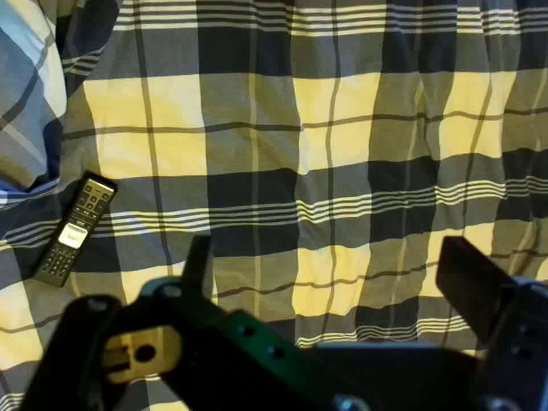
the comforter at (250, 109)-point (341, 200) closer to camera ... comforter at (250, 109)
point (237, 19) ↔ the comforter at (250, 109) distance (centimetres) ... 12
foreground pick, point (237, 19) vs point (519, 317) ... point (519, 317)
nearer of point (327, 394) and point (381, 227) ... point (327, 394)
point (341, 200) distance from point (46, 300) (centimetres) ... 52
